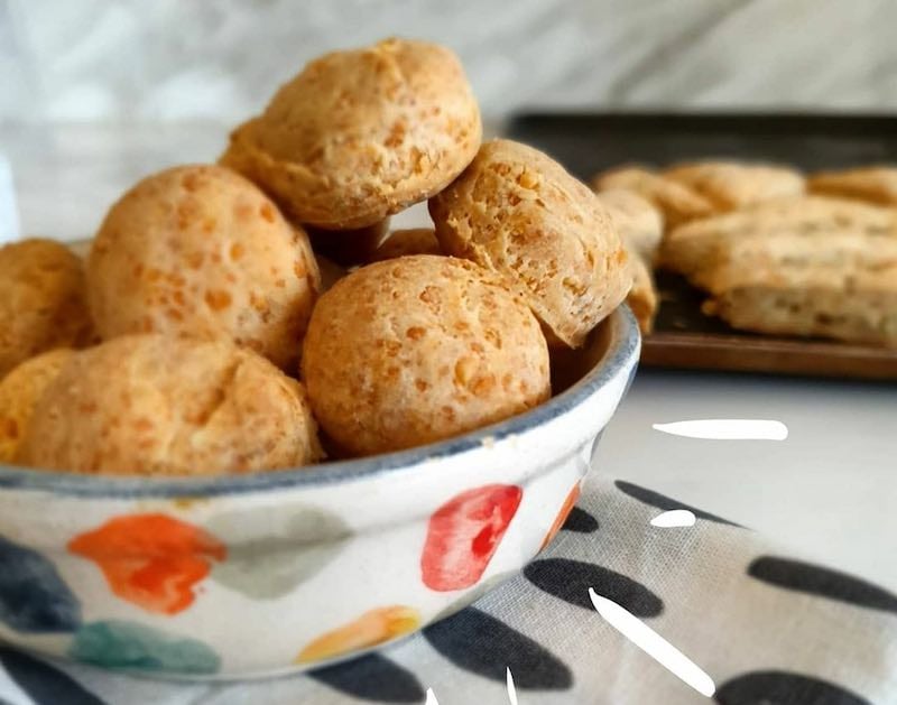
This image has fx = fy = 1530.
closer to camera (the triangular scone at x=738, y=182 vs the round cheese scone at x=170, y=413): The round cheese scone.
